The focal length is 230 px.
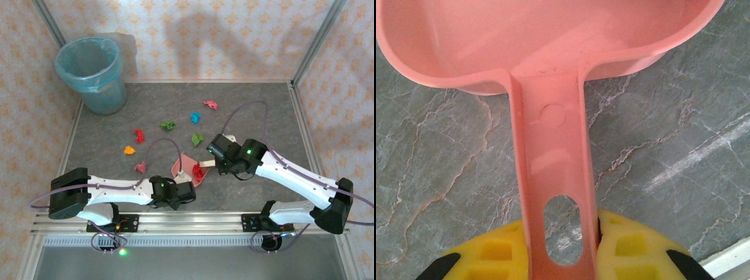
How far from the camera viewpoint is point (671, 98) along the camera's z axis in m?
0.113

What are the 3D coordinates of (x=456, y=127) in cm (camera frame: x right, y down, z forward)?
(-6.0, -0.7, 13.1)

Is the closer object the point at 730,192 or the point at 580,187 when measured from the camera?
the point at 580,187

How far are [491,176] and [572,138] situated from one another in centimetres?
6.8

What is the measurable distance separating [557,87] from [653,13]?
2.62 inches

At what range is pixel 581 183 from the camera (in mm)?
81

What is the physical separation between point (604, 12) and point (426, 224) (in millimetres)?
158

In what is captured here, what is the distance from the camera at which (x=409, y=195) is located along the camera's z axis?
0.460 feet

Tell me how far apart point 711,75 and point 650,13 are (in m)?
0.042

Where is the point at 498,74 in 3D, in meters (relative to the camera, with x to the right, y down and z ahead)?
(-0.021, -0.023, 0.079)

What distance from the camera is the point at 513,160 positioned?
129 mm

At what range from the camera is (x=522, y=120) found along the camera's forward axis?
0.084 metres

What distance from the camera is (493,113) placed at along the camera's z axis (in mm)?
127

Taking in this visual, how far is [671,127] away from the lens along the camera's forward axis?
115mm

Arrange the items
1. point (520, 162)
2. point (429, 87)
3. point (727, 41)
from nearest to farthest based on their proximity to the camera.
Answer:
1. point (520, 162)
2. point (727, 41)
3. point (429, 87)

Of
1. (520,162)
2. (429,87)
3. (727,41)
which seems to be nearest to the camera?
(520,162)

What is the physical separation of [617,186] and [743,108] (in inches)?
2.81

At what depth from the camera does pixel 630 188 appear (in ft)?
0.394

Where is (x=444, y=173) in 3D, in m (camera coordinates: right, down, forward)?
(-0.068, 0.020, 0.135)

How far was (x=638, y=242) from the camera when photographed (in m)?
0.070

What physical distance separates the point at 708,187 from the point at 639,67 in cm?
7.0

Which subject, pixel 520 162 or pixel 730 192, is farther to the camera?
pixel 730 192

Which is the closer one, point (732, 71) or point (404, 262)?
point (732, 71)
